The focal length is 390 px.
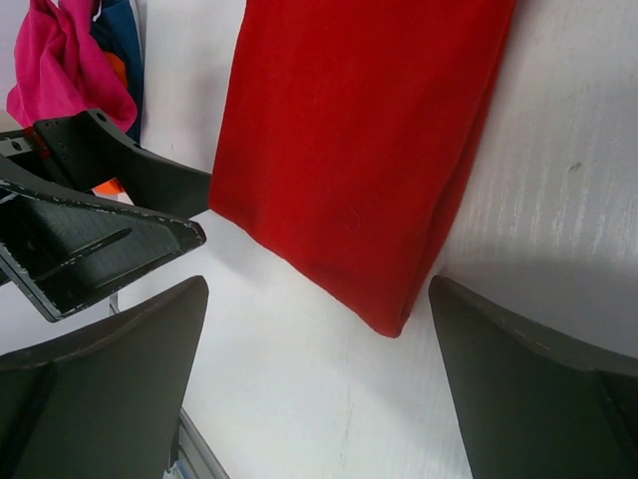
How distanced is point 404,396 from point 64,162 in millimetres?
244

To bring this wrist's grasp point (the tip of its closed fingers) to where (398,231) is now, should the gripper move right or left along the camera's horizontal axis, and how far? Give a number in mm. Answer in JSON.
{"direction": "right", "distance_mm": 31}

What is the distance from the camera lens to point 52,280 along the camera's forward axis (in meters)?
0.189

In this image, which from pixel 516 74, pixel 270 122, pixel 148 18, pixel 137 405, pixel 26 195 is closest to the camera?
pixel 137 405

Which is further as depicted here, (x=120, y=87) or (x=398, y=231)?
(x=120, y=87)

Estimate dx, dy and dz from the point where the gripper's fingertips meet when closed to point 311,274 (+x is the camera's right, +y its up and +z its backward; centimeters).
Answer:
(-0.3, 0.3, -4.2)

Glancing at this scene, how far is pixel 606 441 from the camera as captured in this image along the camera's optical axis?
0.198 ft

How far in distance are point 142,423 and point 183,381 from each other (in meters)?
0.029

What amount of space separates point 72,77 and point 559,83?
511mm

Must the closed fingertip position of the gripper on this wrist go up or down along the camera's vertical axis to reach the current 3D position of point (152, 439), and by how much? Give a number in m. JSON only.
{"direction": "down", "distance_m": 0.034}

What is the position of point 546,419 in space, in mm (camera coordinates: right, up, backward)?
(44, -34, -75)

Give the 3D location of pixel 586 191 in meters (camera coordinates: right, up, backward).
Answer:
(0.076, 0.015, -0.110)

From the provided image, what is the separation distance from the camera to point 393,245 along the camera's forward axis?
0.151 m

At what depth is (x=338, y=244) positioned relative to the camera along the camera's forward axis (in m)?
0.174

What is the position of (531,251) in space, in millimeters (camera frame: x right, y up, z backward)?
(67, -2, -123)

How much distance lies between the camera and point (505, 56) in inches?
4.99

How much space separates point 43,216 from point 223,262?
140 millimetres

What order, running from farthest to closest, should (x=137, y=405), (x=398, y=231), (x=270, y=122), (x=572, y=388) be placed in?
1. (x=270, y=122)
2. (x=398, y=231)
3. (x=137, y=405)
4. (x=572, y=388)

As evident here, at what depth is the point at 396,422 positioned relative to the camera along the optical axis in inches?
6.71

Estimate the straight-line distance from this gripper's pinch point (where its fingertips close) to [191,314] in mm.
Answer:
46

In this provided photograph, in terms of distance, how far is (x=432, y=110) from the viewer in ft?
0.445

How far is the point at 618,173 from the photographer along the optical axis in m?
0.104

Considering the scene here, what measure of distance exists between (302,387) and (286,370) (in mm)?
18

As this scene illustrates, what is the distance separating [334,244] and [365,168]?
0.038 meters

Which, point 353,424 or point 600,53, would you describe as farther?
point 353,424

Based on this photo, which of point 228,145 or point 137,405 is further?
point 228,145

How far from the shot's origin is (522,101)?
12.3cm
